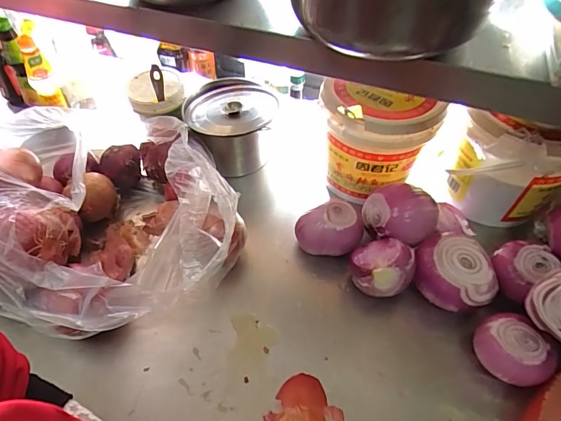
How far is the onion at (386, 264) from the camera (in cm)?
58.1
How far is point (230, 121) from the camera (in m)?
0.676
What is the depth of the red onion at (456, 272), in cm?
57.2
